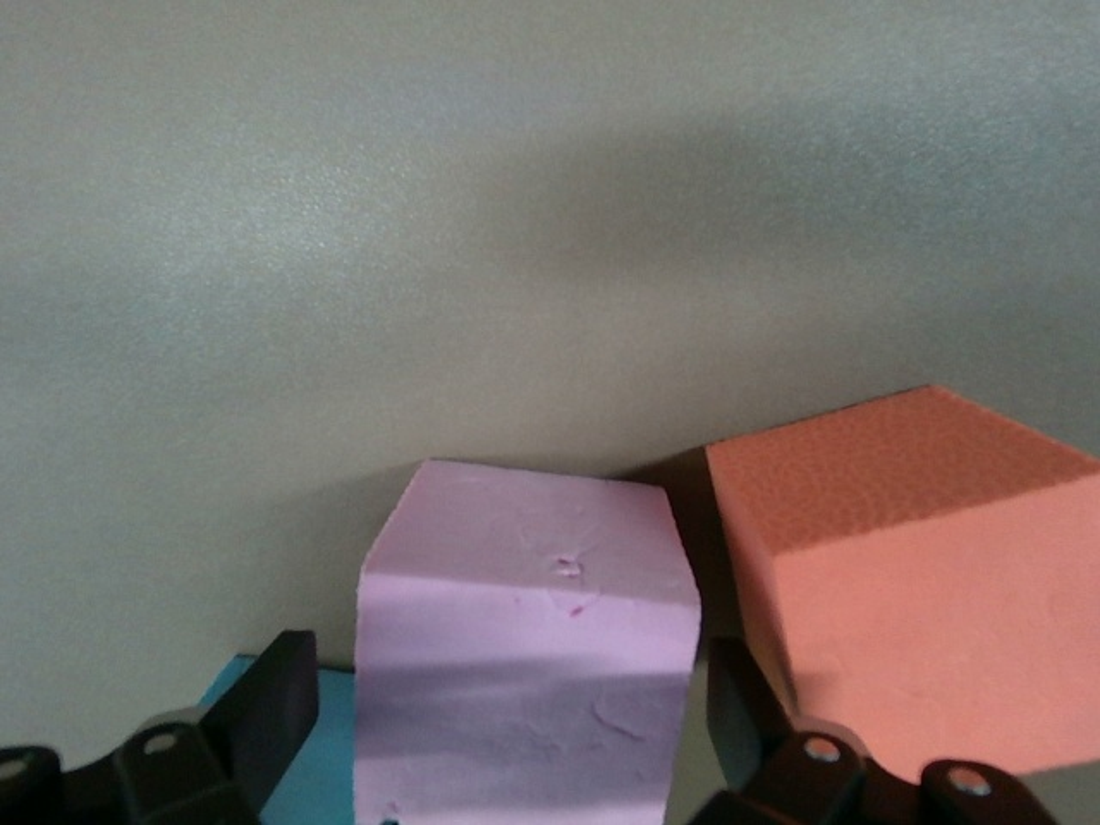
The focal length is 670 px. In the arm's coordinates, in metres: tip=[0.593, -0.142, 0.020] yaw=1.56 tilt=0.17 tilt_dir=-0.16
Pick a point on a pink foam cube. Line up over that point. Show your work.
Pink foam cube: at (525, 662)
Where the gripper would land: (513, 671)
Gap right in the picture ~ 0.006 m
Gap up in the picture ~ 0.026 m
Picture right, in the arm's axes = (cos(yaw), sin(yaw)) = (cos(1.56), sin(1.56)) = (0.011, 1.000)
Picture up, in the arm's axes = (-sin(yaw), cos(yaw)) = (-1.000, 0.011)
Move = gap right * picture right + gap up * picture up = 0.006 * (0.011, 1.000) + 0.026 * (-1.000, 0.011) = (-0.026, 0.006) m
Goal = tip + move = (0.593, -0.142) + (-0.026, 0.006) = (0.567, -0.136) m
Distance to move = sqrt((-0.026)**2 + 0.006**2) = 0.027 m
Already lined up (within 0.02 m)? 0.027 >= 0.02, so no
